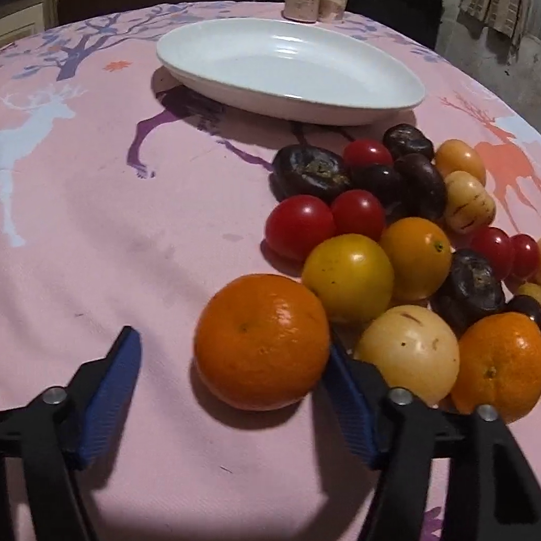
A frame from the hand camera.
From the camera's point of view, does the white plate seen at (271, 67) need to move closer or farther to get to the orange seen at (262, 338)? closer
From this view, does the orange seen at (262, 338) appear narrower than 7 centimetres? Yes
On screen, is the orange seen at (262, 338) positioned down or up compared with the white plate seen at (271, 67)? down
